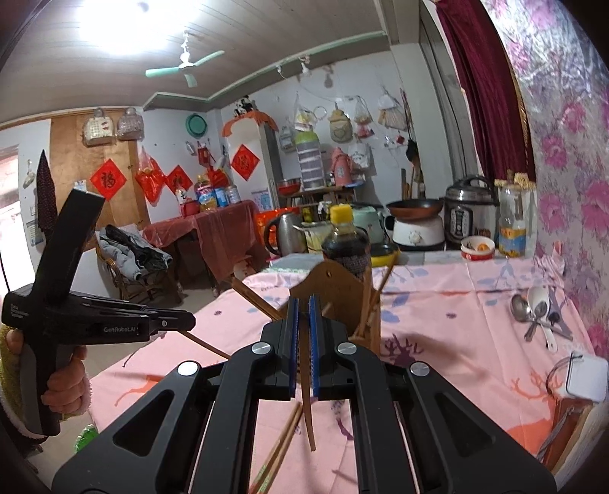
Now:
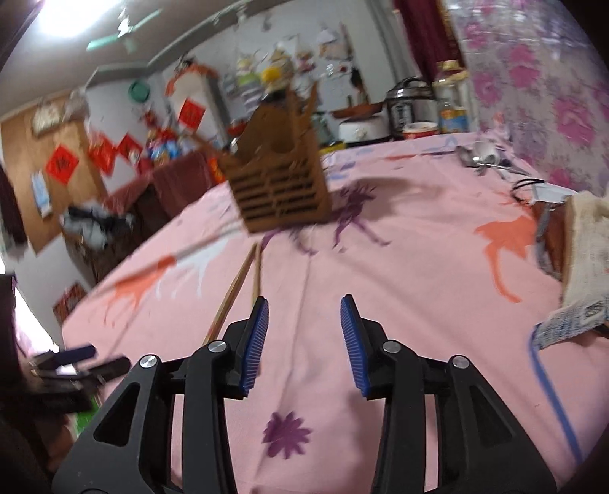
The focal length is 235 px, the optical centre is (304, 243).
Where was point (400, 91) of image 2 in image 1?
[460, 193]
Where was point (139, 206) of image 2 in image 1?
[179, 244]
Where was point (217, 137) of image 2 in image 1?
[267, 192]
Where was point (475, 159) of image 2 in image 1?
[527, 310]
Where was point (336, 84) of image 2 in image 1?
[392, 154]
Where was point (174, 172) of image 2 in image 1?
[219, 220]
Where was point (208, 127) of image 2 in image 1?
[259, 179]
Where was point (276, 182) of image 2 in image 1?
hidden
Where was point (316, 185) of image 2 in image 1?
hidden
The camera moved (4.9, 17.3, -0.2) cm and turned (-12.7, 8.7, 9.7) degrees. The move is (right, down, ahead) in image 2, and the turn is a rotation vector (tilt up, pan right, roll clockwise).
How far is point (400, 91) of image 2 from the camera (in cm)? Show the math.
Same point in image 1: (460, 193)
Lens distortion: too large to triangulate
Depth by eye: about 77.6 cm
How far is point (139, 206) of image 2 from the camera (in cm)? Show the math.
Same point in image 1: (179, 244)
Lens distortion: too large to triangulate
Depth by eye: about 198.1 cm
